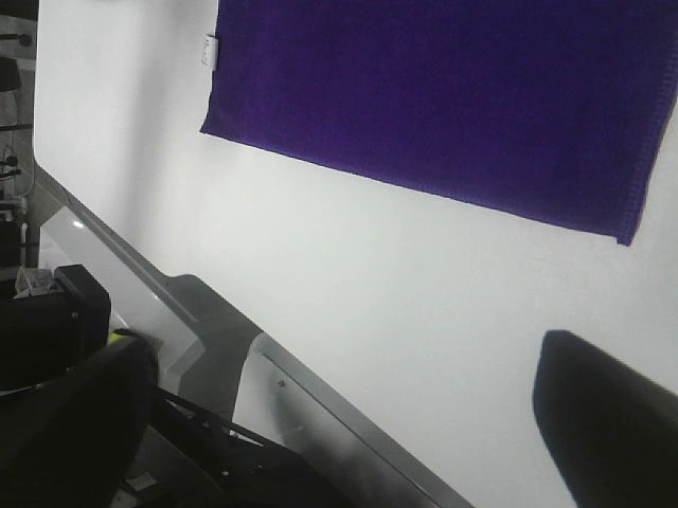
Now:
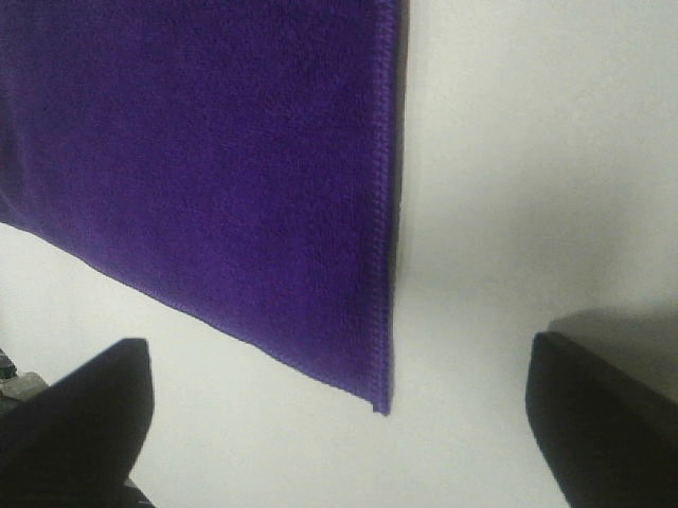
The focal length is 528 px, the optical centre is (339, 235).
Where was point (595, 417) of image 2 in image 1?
on the gripper
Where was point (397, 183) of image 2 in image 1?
out of view
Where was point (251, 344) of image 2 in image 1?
[496, 208]
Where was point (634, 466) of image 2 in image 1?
on the gripper
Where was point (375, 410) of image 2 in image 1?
[619, 243]
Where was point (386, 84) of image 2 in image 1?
out of view
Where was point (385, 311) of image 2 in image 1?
[651, 162]
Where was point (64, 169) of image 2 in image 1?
[321, 84]
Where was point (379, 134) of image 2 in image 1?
out of view
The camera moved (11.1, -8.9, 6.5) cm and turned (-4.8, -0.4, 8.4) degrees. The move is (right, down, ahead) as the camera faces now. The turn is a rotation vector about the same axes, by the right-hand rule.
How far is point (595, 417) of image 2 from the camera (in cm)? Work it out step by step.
In image 1: it moves with the camera, so can't triangulate
Estimated depth ≈ 9.5 cm
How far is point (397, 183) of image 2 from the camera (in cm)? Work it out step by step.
In image 1: out of view, so can't triangulate
Estimated depth ≈ 13.8 cm
